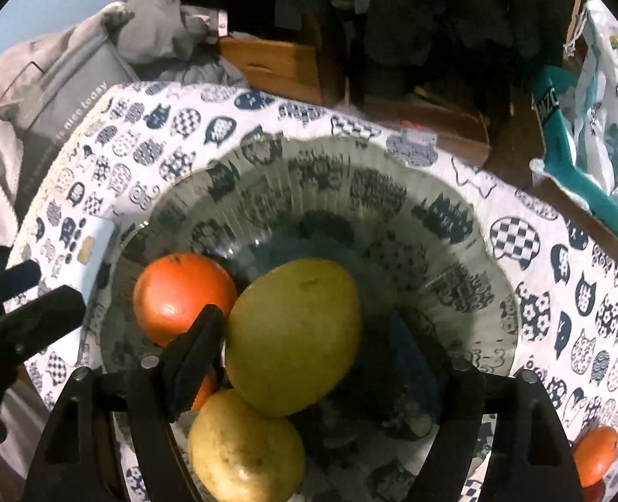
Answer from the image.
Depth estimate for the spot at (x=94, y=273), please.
8 in
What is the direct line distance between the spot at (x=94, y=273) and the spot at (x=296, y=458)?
9 in
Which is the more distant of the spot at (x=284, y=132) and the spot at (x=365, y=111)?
The spot at (x=365, y=111)
